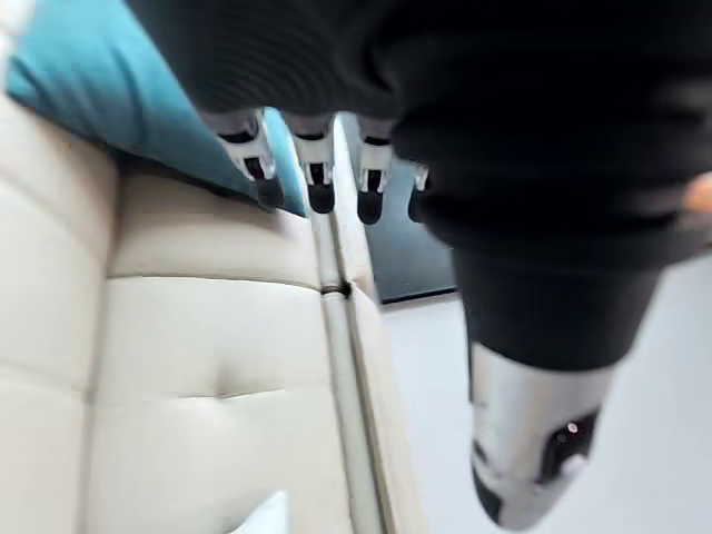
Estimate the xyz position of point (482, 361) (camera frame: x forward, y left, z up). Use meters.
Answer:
(0.075, -0.026, -0.019)

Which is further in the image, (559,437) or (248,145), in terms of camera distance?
(248,145)

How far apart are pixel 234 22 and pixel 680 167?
0.262 feet

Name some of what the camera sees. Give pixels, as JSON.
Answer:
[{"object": "teal cushion", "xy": [101, 77]}]

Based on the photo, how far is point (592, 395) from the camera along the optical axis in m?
0.065

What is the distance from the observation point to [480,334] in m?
0.073

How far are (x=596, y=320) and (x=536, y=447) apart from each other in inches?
1.35

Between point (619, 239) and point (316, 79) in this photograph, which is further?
point (316, 79)

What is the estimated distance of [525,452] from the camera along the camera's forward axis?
0.247ft

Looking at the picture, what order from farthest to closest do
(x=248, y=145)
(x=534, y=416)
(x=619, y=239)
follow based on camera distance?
(x=248, y=145) > (x=534, y=416) > (x=619, y=239)

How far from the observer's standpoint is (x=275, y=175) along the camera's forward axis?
0.162 meters

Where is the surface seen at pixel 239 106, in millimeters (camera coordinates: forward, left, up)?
(93, 35, 47)

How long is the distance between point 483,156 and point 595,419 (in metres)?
0.058

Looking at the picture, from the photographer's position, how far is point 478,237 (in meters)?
0.061

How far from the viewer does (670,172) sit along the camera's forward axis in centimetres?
4.4

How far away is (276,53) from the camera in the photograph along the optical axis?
69 millimetres

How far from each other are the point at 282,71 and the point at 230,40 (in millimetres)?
12

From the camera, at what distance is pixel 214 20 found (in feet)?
0.223
